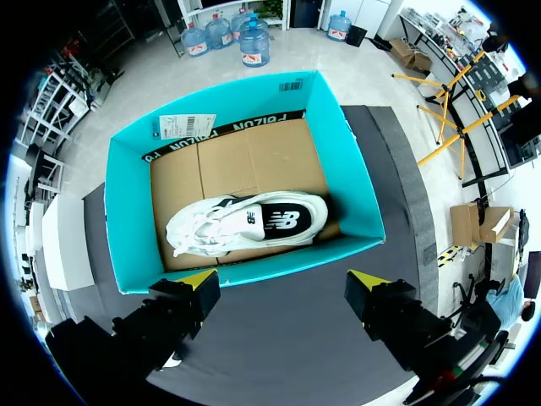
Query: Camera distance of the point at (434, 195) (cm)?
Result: 118 centimetres.
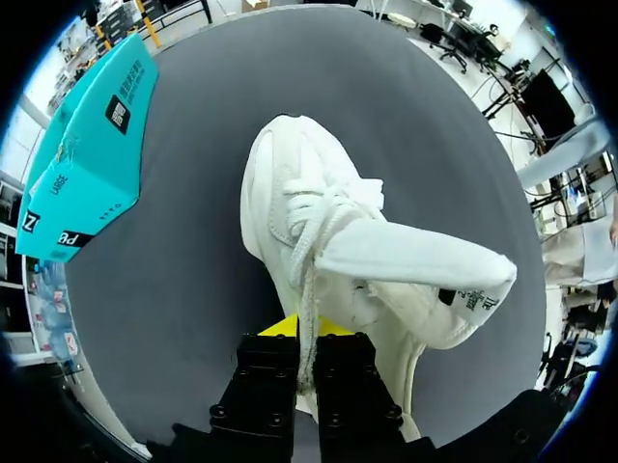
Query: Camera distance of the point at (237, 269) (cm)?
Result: 20 centimetres.
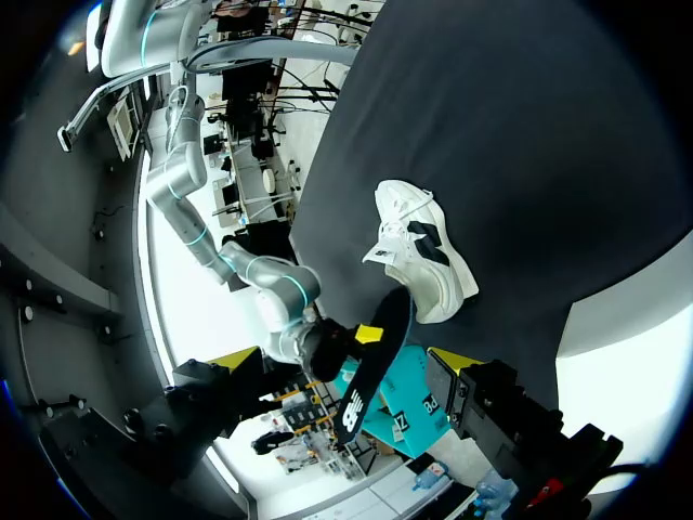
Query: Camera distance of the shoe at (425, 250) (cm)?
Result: 36 centimetres.
